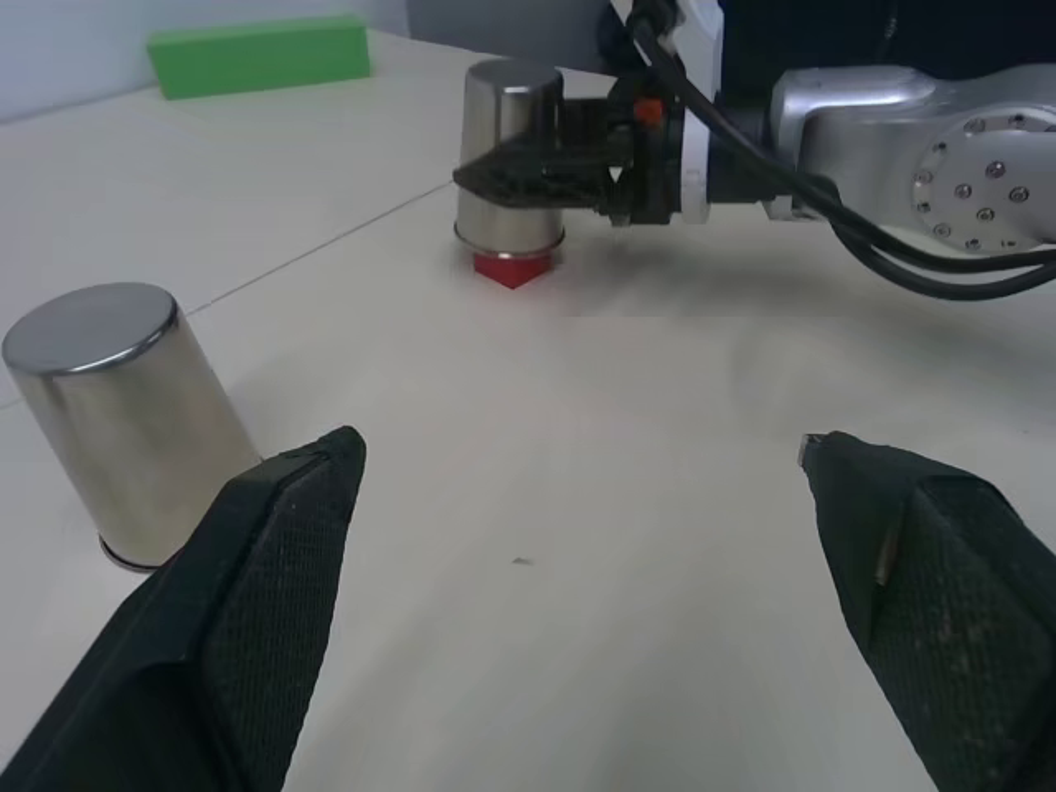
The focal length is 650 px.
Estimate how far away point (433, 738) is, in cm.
17.3
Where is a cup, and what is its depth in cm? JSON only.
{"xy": [500, 116], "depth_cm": 29.1}
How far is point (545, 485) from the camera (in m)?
0.245
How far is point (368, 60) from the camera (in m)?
0.636
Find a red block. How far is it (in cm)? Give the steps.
Location: (517, 266)
Edges: (476, 271), (551, 268)
Apparent size = sqrt((551 - 476)^2 + (271 - 268)^2) = 75 px
Real size ≈ 4.2 cm
Distance from the camera = focal length * real size / apparent size = 650 * 4.2 / 75 = 36.4 cm
